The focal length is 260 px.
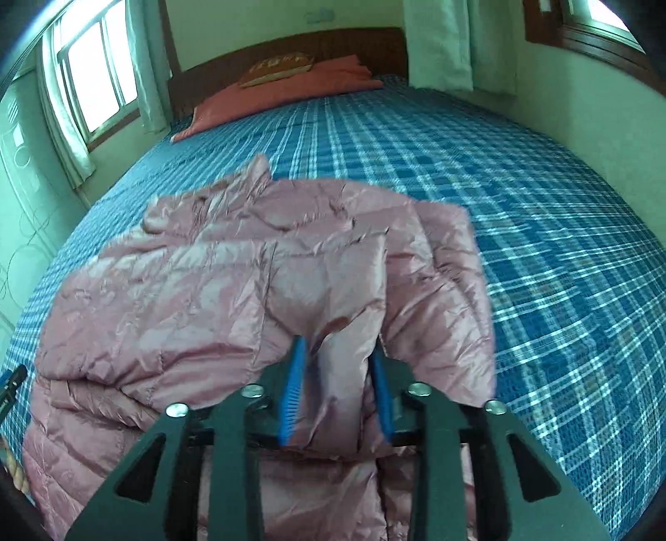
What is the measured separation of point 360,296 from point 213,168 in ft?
1.60

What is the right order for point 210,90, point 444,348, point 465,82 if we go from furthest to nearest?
point 210,90 > point 465,82 > point 444,348

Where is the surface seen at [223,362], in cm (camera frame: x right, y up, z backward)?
(-6.5, -4.7, -13.1)

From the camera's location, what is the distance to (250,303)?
0.15 metres

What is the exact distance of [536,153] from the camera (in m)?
0.34

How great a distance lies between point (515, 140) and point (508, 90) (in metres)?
0.28

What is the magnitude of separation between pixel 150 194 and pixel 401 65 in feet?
4.83

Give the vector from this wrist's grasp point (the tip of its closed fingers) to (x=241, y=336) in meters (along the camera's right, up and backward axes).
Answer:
(-0.056, 0.004, -0.009)

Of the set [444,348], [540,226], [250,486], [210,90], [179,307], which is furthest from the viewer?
[210,90]

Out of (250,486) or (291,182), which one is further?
(291,182)

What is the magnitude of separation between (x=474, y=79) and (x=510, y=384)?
0.67 metres

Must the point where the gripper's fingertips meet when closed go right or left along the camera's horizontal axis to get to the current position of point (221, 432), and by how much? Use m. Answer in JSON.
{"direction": "left", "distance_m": 0.033}

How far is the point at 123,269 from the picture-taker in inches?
8.31

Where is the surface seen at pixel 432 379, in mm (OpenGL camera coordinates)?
(45, -48, -110)

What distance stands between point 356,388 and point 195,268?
16.2cm

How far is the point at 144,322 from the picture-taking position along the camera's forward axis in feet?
0.51

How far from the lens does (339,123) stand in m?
0.51

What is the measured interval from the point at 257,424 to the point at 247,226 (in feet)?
0.68

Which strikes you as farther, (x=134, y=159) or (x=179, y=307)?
(x=134, y=159)

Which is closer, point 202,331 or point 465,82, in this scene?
point 202,331

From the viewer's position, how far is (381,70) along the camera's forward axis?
1.11 m

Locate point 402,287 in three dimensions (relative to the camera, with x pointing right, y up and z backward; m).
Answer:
(0.039, -0.005, -0.151)

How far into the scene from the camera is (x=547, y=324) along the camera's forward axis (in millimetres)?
144

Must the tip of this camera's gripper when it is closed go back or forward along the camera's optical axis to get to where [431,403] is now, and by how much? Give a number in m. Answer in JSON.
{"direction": "back", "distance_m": 0.060}

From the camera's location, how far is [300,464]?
0.338ft

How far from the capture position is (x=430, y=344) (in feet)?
0.40

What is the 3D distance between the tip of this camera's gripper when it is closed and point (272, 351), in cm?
3.7
